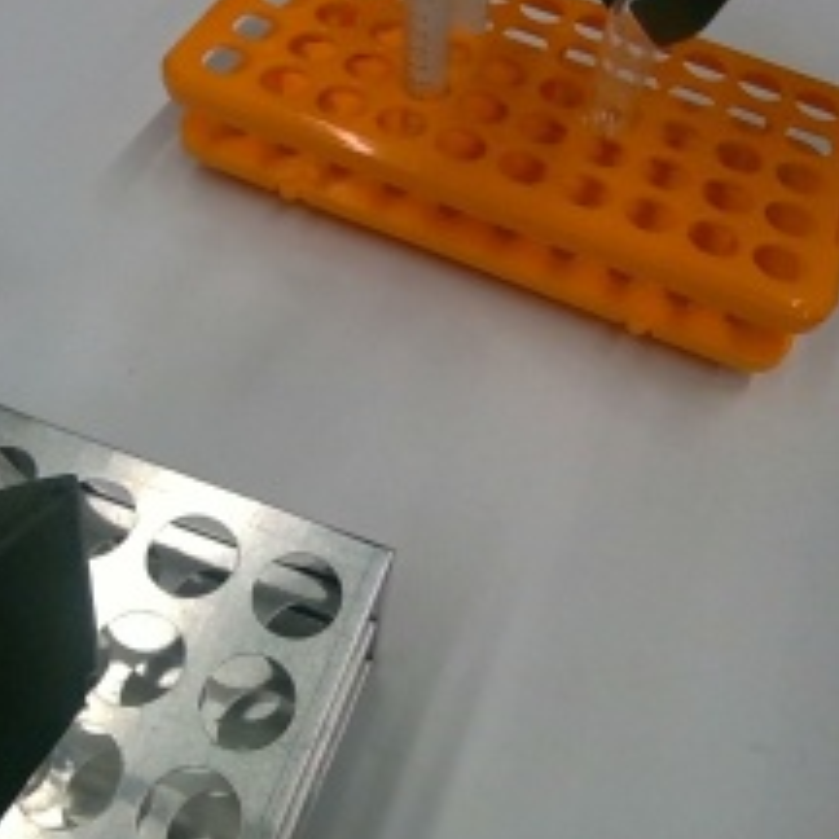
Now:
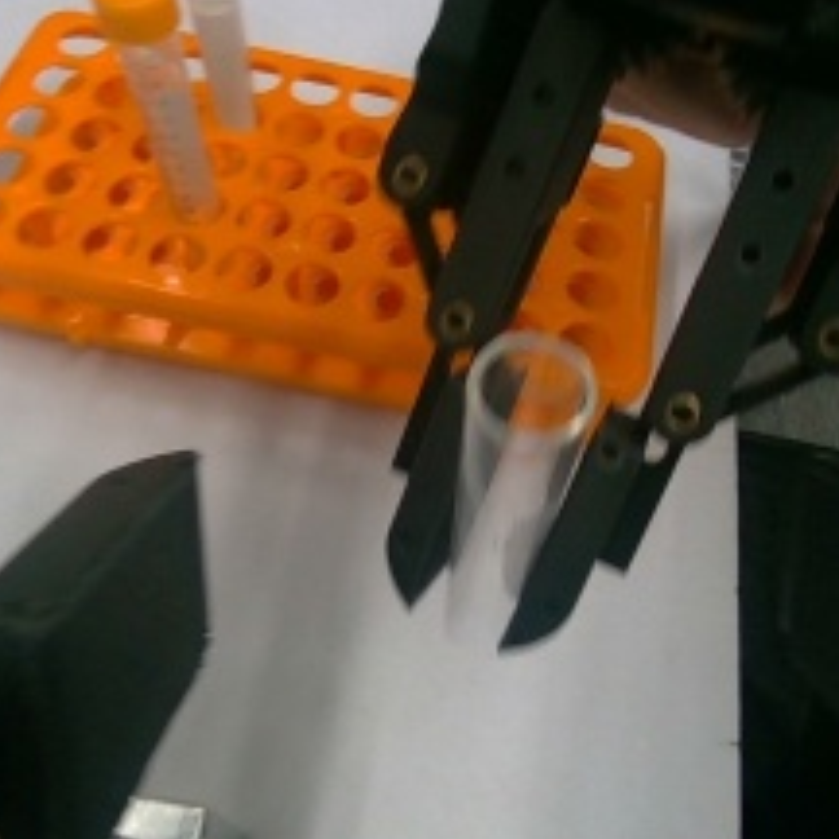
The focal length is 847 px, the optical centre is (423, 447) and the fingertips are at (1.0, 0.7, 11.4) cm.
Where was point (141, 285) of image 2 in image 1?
[367, 143]
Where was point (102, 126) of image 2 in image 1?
[345, 9]
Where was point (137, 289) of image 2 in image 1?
[362, 146]
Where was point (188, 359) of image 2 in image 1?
[385, 227]
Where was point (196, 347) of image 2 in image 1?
[396, 216]
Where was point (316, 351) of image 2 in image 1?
[513, 228]
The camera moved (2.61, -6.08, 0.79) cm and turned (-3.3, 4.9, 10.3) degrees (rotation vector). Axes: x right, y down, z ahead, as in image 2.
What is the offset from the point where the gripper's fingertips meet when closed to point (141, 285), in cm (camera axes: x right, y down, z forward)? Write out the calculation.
In image 1: (367, 143)
Lens distortion: small
Corrected for the turn = (367, 143) rotated by (3.3, -4.9, -10.3) degrees = (232, 105)
Disparity in y = 105 - 285 = -180 px
Pixels from centre = 105 - 447 = -342 px
Depth = (focal length × move down - pixels from centre × move ahead) / disparity = (847 × (-6.08) - (-342) × 0.79) / (-180) = (-5149.76 - (-270.18)) / (-180) = -4879.58 / (-180) = 27.1 cm
Right of the camera = (x - centre x) × depth / focal length = (141 - 423) × 27.1 / 847 = -9.0 cm
Down from the camera = (y - centre y) × depth / focal length = (285 - 447) × 27.1 / 847 = -5.2 cm
From the fingertips = (right, down, depth) - fingertips = (-9.0, -5.2, 27.1) - (1.0, 0.7, 11.4) = (-10.0, -5.9, 15.7) cm
Between the fingers? no
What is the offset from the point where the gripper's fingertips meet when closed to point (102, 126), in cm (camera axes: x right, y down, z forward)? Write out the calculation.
In image 1: (345, 9)
Lens distortion: small
Corrected for the turn = (345, 9) rotated by (3.3, -4.9, -10.3) degrees = (182, -33)
Disparity in y = -33 - 126 = -159 px
Pixels from centre = -33 - 447 = -480 px
Depth = (focal length × move down - pixels from centre × move ahead) / disparity = (847 × (-6.08) - (-480) × 0.79) / (-159) = (-5149.76 - (-379.2)) / (-159) = -4770.56 / (-159) = 30.0 cm
Right of the camera ≈ -11.5 cm
Down from the camera ≈ -11.5 cm
From the fingertips = (right, down, depth) - fingertips = (-11.5, -11.5, 30.0) - (1.0, 0.7, 11.4) = (-12.5, -12.2, 18.6) cm
Between the fingers? no
